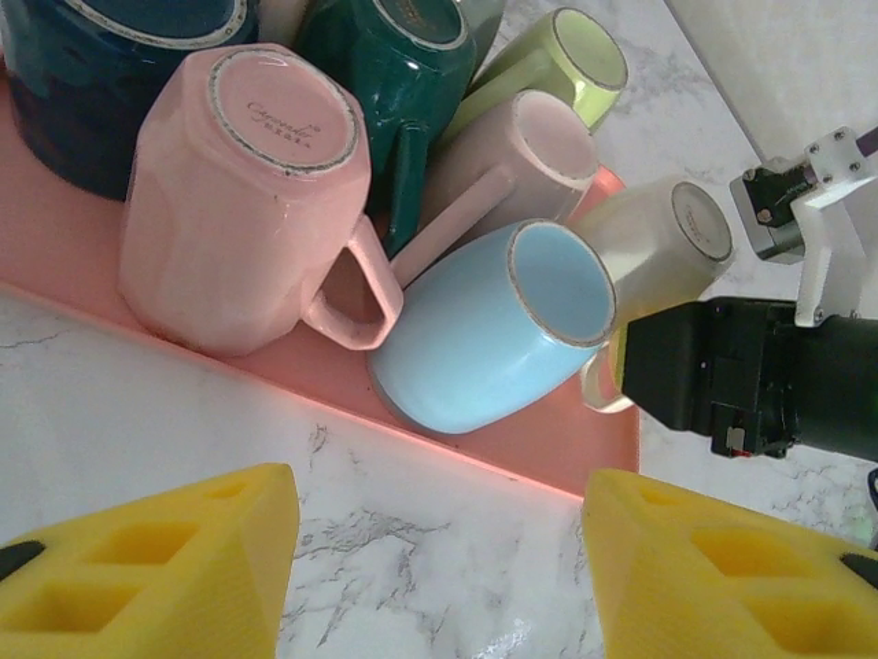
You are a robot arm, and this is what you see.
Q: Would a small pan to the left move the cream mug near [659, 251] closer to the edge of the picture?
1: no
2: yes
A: 2
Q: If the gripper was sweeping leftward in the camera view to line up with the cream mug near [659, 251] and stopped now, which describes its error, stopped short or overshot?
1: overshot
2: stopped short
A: 1
